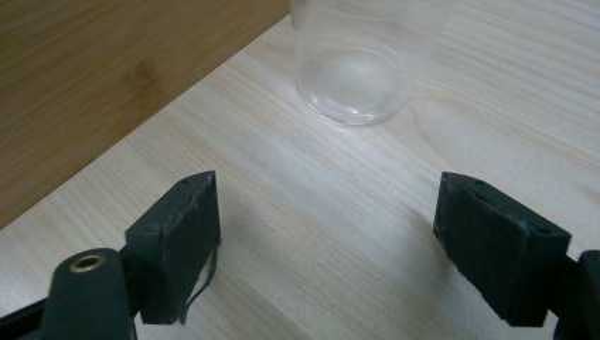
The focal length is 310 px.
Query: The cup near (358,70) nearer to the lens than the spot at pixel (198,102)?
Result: yes
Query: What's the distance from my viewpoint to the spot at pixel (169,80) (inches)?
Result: 5.0 inches.
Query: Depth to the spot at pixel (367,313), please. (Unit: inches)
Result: Close to 3.6 inches.
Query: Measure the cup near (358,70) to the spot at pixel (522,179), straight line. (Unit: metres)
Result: Looks like 0.075 metres.
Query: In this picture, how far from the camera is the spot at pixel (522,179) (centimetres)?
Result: Depth: 11.4 centimetres.
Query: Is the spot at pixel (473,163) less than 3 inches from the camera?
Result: no
